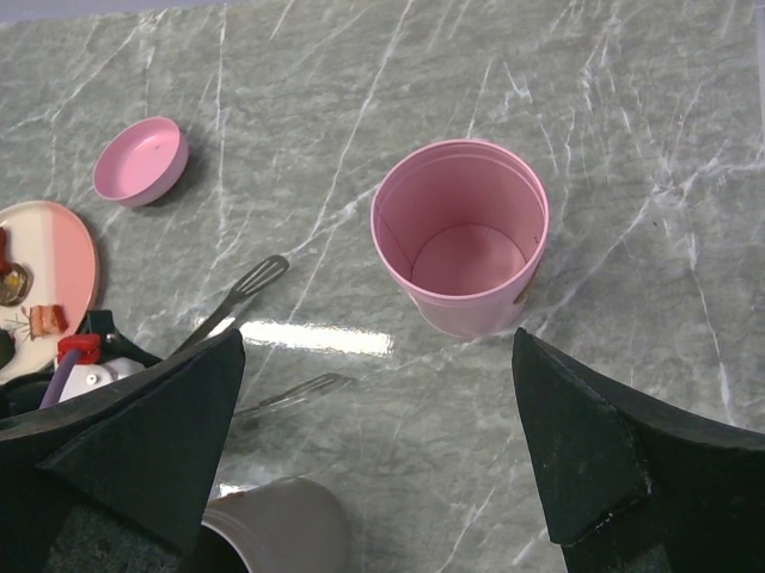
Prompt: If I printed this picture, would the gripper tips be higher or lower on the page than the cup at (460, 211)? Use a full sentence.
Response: The gripper tips are lower in the picture.

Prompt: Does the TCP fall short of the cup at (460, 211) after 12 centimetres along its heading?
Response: Yes

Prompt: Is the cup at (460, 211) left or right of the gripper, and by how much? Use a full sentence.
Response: I need to move sideways to line up with the cup at (460, 211), and the move is 0.063 metres to the right.

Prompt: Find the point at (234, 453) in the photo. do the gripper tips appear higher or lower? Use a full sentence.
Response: In the photo, the gripper tips appear higher than the point at (234, 453).

